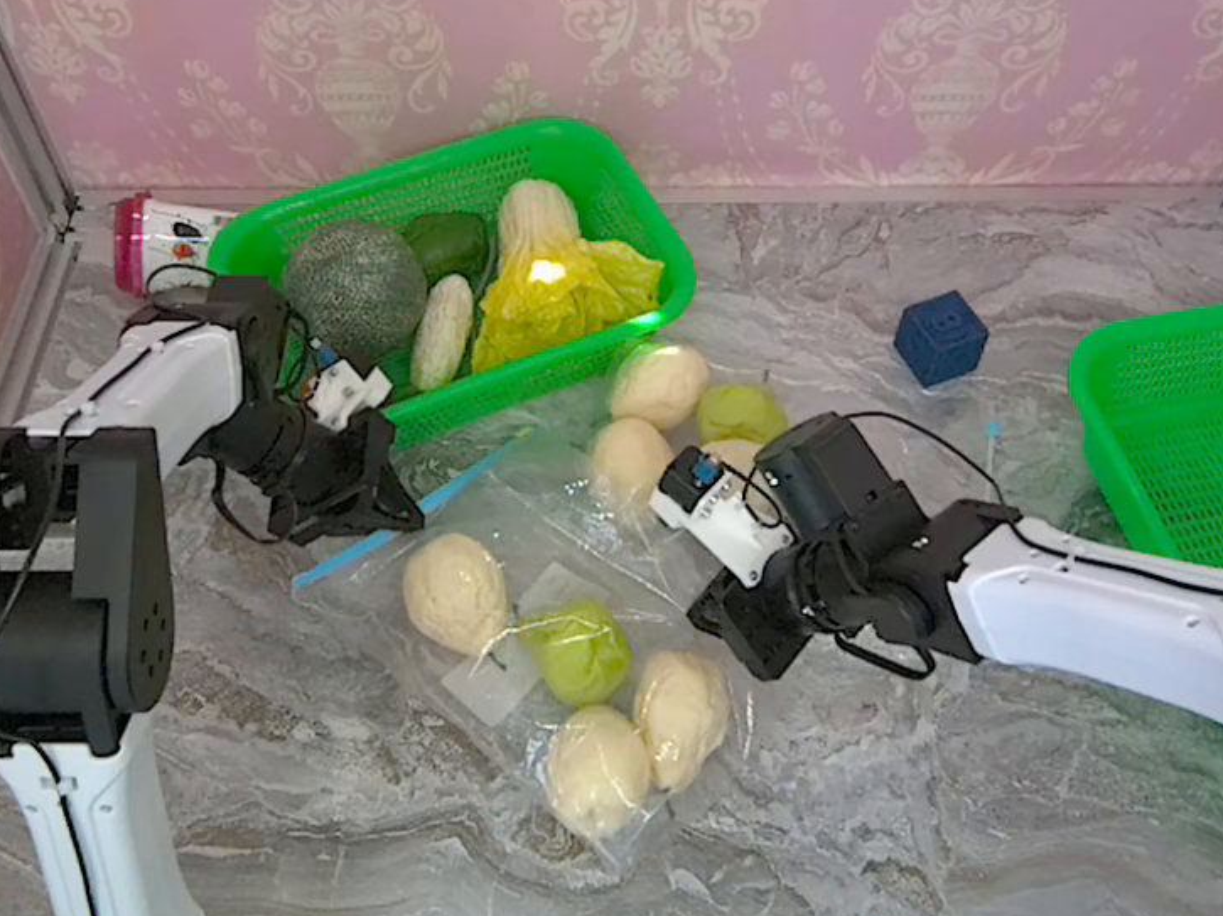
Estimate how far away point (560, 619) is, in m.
0.866
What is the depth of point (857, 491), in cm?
72.5
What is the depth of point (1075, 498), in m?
1.018
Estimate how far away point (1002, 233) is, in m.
1.200
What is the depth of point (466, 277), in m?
1.118
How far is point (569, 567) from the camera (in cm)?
92.4
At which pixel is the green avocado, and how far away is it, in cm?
(463, 243), 111.6 cm
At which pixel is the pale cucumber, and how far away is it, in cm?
(444, 329), 107.2 cm
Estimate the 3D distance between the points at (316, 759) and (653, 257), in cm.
47.7
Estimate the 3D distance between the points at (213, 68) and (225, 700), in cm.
56.5
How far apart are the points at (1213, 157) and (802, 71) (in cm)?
43.6
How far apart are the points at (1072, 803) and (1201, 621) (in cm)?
39.9
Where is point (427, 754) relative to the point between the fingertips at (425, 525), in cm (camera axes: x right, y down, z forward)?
0.8, 15.3, -5.6
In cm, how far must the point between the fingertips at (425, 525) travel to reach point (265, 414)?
17.2
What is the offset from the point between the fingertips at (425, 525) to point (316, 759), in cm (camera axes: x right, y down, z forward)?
-7.0, 15.6, -5.6
